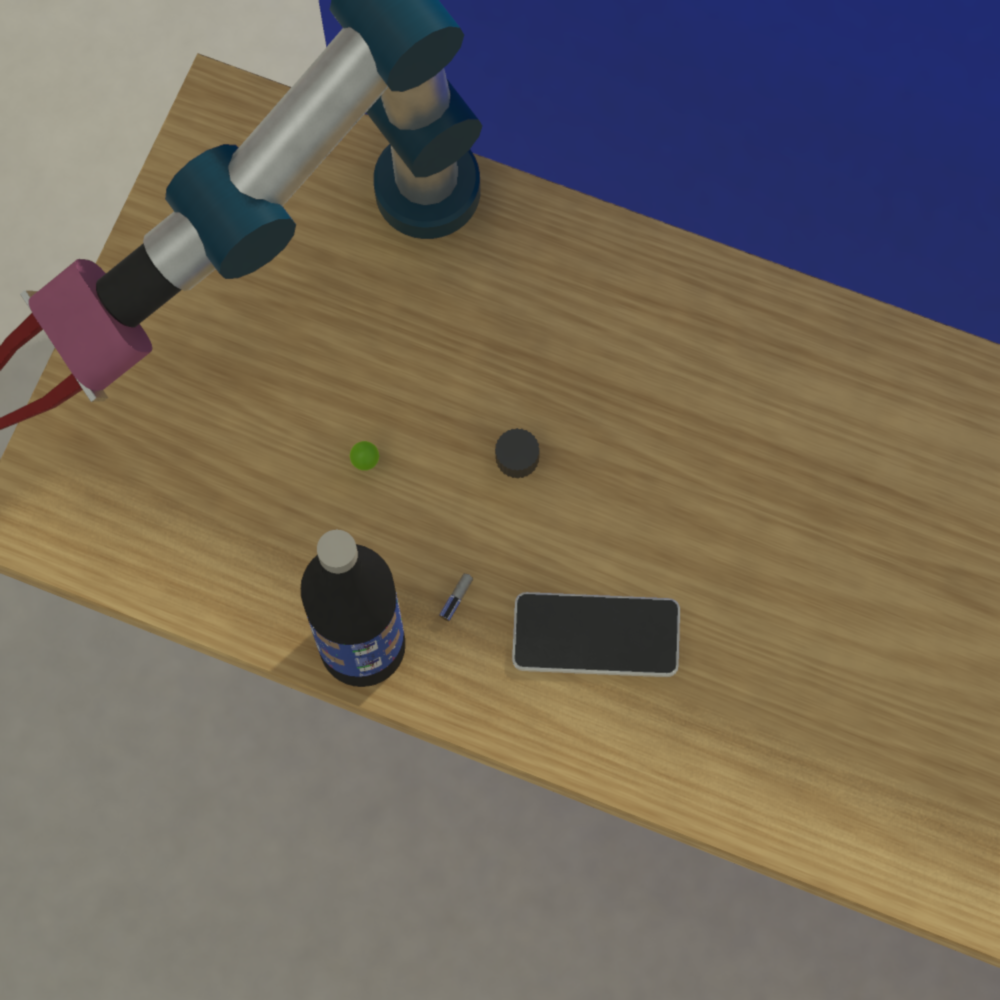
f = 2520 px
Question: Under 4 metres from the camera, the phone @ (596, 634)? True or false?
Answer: true

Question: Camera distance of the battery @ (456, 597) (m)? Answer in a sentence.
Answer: The estimated depth of the battery @ (456, 597) from the camera is 2.21 metres.

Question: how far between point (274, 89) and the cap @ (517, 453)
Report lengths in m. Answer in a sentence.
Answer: The real-world distance between point (274, 89) and the cap @ (517, 453) is approximately 0.44 metres.

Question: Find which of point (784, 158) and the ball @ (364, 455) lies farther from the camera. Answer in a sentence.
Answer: Depth comparison of point (784, 158) and the ball @ (364, 455): the farther is point (784, 158).

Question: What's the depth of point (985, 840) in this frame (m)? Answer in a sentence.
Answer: Point (985, 840) lies at roughly 2.15 metres from the camera.

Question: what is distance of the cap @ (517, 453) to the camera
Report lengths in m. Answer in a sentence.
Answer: The camera sees the cap @ (517, 453) at a depth of 2.24 metres.

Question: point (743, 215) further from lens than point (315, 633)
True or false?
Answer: true

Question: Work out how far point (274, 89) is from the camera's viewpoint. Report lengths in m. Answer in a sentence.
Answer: Measured from the camera, point (274, 89) is 2.38 metres away.

